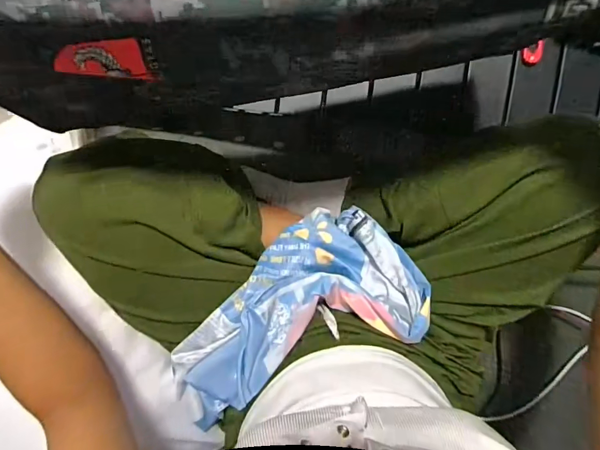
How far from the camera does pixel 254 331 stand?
0.464 m

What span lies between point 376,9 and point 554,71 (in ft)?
1.233

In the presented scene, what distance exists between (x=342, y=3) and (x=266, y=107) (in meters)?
0.278

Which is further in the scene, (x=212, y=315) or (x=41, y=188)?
(x=212, y=315)

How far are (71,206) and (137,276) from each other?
0.120 metres

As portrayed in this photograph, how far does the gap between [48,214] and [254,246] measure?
21.9 cm

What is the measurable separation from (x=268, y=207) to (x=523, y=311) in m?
0.345

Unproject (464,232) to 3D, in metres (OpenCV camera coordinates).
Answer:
(0.187, 0.009, 0.473)

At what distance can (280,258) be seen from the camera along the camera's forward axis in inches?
19.82

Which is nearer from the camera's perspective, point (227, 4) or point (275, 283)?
point (227, 4)

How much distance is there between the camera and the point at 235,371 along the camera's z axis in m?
0.474

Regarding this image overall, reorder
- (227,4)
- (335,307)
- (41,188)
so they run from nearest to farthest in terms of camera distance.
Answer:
(227,4) < (41,188) < (335,307)

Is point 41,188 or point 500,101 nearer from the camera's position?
point 41,188

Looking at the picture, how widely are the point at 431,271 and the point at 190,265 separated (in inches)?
11.05

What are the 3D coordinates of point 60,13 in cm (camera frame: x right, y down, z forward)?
(-14.3, -12.6, 24.7)

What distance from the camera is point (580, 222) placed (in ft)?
1.334

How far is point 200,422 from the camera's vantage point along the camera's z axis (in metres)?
0.526

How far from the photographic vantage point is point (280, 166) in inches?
22.36

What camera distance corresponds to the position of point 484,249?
0.463 meters

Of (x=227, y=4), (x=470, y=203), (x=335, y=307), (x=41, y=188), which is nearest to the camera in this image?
(x=227, y=4)

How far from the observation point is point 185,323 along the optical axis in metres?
0.526

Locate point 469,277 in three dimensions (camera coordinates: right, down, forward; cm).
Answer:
(19.5, 6.1, 47.8)

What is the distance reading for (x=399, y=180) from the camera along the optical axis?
50.4 centimetres
